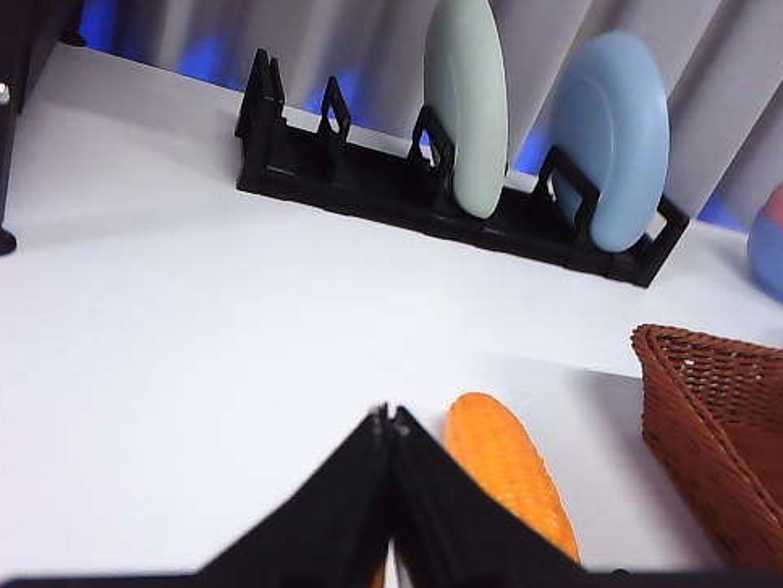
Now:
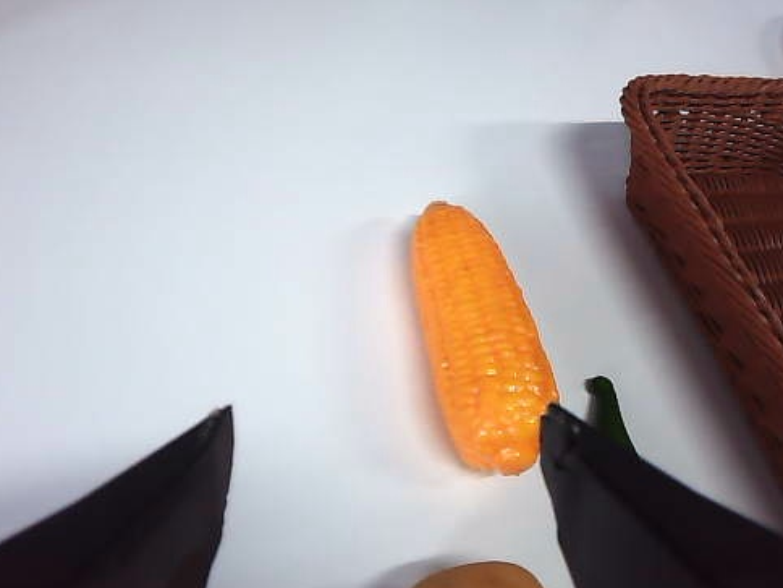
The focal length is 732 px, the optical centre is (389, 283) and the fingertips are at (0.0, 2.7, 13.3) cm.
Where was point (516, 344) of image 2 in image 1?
[538, 495]
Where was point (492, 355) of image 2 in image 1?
[516, 500]
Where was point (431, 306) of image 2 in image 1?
[460, 462]
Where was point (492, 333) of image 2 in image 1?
[516, 483]
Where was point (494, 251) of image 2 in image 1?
[519, 427]
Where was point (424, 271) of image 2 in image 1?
[456, 437]
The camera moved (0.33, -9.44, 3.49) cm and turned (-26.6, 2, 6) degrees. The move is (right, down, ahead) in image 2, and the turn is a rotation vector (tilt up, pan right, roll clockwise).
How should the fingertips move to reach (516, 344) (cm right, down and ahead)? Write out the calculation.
Match in image 1: (538, 495)
Lens distortion: small
Without the rotation = (538, 495) rotated by (26.6, -2, -6) degrees = (512, 133)
Shift in y = 133 - 344 = -211 px
Pixels from centre = 133 - 283 = -150 px
Depth = (focal length * move down - pixels from centre * move ahead) / shift = (732 * (-9.44) - (-150) * 3.49) / (-211) = (-6910.08 - (-523.5)) / (-211) = -6386.58 / (-211) = 30.3 cm
Right of the camera = (x - centre x) * depth / focal length = (516 - 389) * 30.3 / 732 = 5.3 cm
Down from the camera = (y - centre y) * depth / focal length = (344 - 283) * 30.3 / 732 = 2.5 cm
Offset = (right, down, depth) - fingertips = (5.3, 2.5, 30.3) - (0.0, 2.7, 13.3) = (5.3, -0.2, 17.0) cm
Would closing now pinch that exact spot? no
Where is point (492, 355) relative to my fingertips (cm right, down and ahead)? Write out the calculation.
Match in image 1: (516, 500)
Lens distortion: small
Without the rotation = (516, 500) rotated by (26.6, -2, -6) degrees = (490, 140)
Shift in y = 140 - 355 = -215 px
Pixels from centre = 140 - 283 = -143 px
Depth = (focal length * move down - pixels from centre * move ahead) / shift = (732 * (-9.44) - (-143) * 3.49) / (-215) = (-6910.08 - (-499.07)) / (-215) = -6411.01 / (-215) = 29.8 cm
Right of the camera = (x - centre x) * depth / focal length = (492 - 389) * 29.8 / 732 = 4.2 cm
Down from the camera = (y - centre y) * depth / focal length = (355 - 283) * 29.8 / 732 = 2.9 cm
Offset = (right, down, depth) - fingertips = (4.2, 2.9, 29.8) - (0.0, 2.7, 13.3) = (4.2, 0.2, 16.5) cm
Would closing now pinch that exact spot? no
